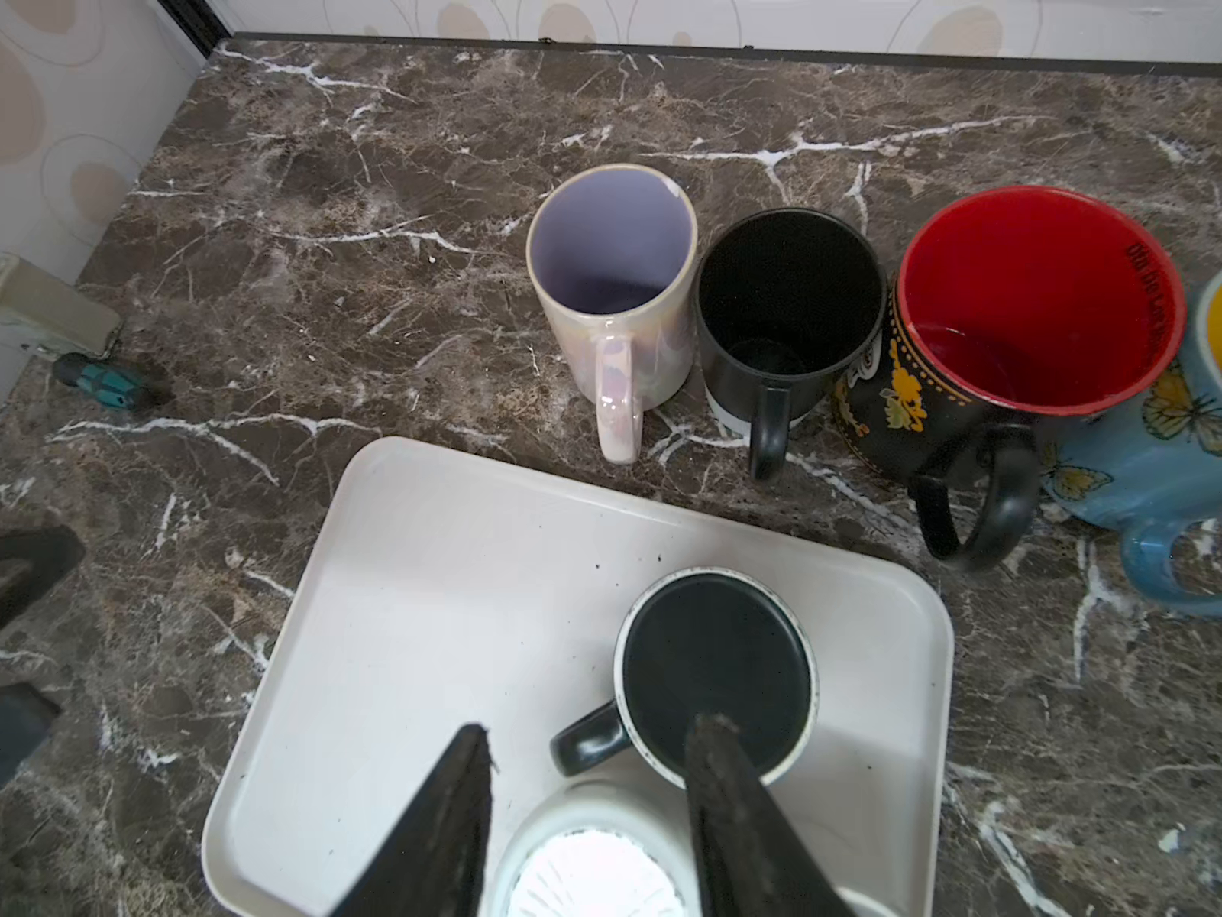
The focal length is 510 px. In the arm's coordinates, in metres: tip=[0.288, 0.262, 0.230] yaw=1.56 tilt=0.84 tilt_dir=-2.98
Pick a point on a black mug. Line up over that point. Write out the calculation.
Black mug: at (710, 641)
Going straight down, the gripper lands at: (643, 696)
Gap right in the picture ≈ 0.029 m
Gap up in the picture ≈ 0.019 m
Picture right, in the arm's axes = (cos(yaw), sin(yaw)) = (cos(1.56), sin(1.56)) = (0.011, 1.000)
Picture up, in the arm's axes = (-sin(yaw), cos(yaw)) = (-1.000, 0.011)
Move = gap right × picture right + gap up × picture up = 0.029 × (0.011, 1.000) + 0.019 × (-1.000, 0.011) = (-0.019, 0.029) m
New position = tip + move = (0.288, 0.262) + (-0.019, 0.029) = (0.269, 0.291) m
Distance to move = √((-0.019)² + 0.029²) = 0.035 m
Lined up already (within 0.02 m)? 0.035 ≥ 0.02, so no
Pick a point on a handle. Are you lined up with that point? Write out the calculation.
Handle: at (1006, 441)
Going straight down, the gripper lands at: (643, 696)
Gap right in the picture ≈ 0.153 m
Gap up in the picture ≈ 0.090 m
Picture right, in the arm's axes = (cos(yaw), sin(yaw)) = (cos(1.56), sin(1.56)) = (0.011, 1.000)
Picture up, in the arm's axes = (-sin(yaw), cos(yaw)) = (-1.000, 0.011)
Move = gap right × picture right + gap up × picture up = 0.153 × (0.011, 1.000) + 0.090 × (-1.000, 0.011) = (-0.088, 0.154) m
New position = tip + move = (0.288, 0.262) + (-0.088, 0.154) = (0.200, 0.416) m
Distance to move = √((-0.088)² + 0.154²) = 0.177 m
Lined up (within 0.02 m)? 0.177 ≥ 0.02, so no
